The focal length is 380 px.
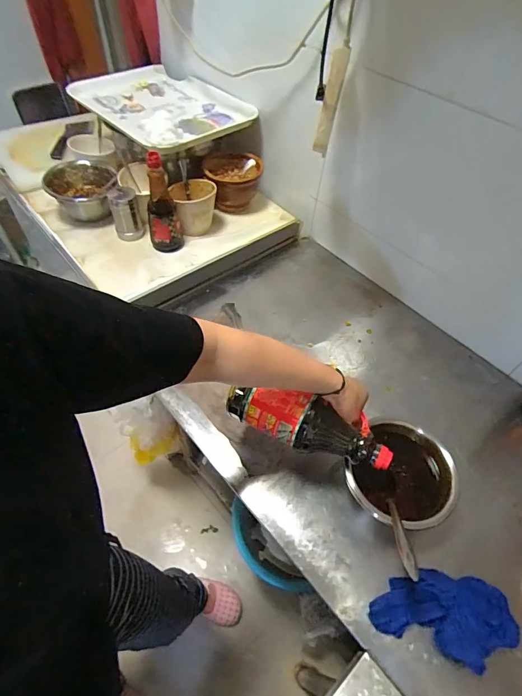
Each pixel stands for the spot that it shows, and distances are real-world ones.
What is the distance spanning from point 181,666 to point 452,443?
3.281 ft

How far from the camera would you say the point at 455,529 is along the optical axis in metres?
0.62

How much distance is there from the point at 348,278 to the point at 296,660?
1.06m

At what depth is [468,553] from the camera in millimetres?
602

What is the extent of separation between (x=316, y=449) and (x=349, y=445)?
4.8cm

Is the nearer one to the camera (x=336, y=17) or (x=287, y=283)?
(x=336, y=17)

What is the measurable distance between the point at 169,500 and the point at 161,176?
1.04 meters

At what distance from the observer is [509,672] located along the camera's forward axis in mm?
515

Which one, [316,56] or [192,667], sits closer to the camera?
[316,56]

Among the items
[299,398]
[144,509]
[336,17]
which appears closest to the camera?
[299,398]

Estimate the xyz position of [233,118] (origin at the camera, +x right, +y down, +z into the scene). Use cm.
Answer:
(-6.7, -56.3, 94.5)

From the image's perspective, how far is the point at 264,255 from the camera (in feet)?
3.21

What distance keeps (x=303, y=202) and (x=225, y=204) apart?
0.662ft

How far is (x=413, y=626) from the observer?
543mm

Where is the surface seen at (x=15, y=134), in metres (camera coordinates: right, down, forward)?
(-0.655, -0.569, 1.027)

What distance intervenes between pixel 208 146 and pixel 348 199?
1.210 feet

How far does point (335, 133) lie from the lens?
0.86 m

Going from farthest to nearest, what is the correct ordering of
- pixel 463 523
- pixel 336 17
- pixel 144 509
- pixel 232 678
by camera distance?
1. pixel 144 509
2. pixel 232 678
3. pixel 336 17
4. pixel 463 523

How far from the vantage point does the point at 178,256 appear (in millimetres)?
862

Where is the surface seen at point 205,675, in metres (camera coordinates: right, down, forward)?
(-0.156, 0.915, 1.076)

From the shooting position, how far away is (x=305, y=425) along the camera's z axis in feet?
1.86

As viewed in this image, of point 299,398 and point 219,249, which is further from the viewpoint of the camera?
point 219,249

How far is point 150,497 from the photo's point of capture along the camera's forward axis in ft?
4.33
